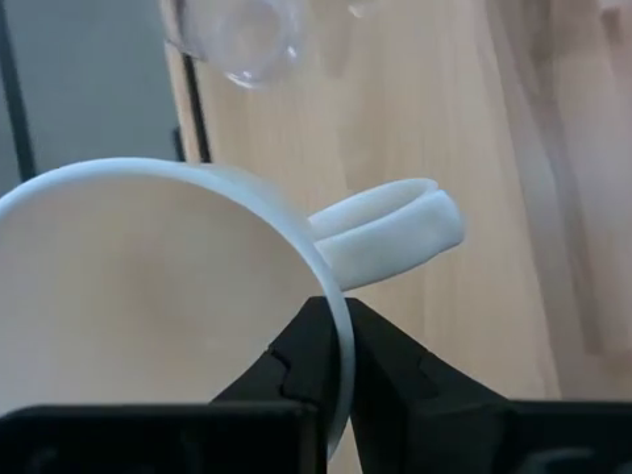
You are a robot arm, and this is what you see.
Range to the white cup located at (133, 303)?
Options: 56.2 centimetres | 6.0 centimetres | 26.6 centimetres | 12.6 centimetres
12.6 centimetres
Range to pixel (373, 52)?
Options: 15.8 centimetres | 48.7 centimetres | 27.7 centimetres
27.7 centimetres
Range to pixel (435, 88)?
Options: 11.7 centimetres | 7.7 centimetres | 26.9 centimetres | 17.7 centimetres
26.9 centimetres
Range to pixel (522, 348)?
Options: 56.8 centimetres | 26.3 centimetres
26.3 centimetres
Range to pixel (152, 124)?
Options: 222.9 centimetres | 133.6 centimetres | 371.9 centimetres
133.6 centimetres
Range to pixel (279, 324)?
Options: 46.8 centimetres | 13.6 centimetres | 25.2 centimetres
13.6 centimetres
